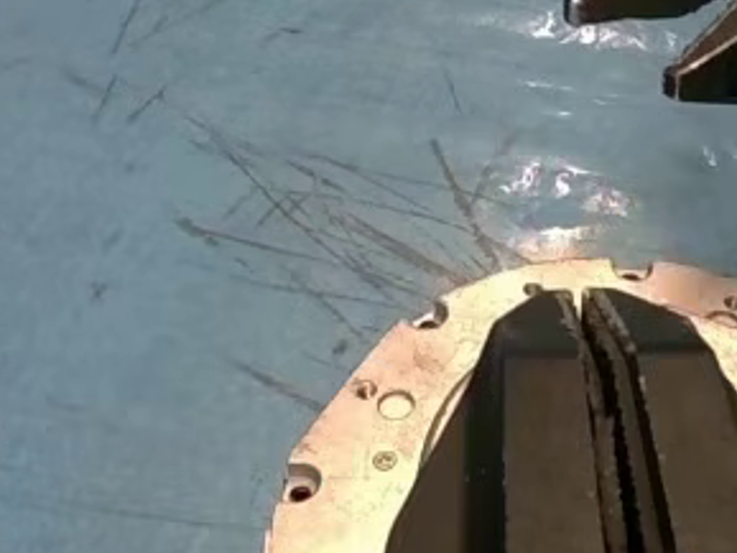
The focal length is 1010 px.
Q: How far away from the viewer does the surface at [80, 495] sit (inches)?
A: Somewhere near 7.2 in.
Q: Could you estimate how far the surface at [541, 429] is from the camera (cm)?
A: 7.2 cm from the camera.
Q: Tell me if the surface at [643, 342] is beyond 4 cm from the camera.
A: Yes
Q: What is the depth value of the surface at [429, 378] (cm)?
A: Maybe 14.6 cm.
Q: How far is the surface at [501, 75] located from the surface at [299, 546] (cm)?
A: 18.1 cm or so.
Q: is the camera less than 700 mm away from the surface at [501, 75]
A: Yes
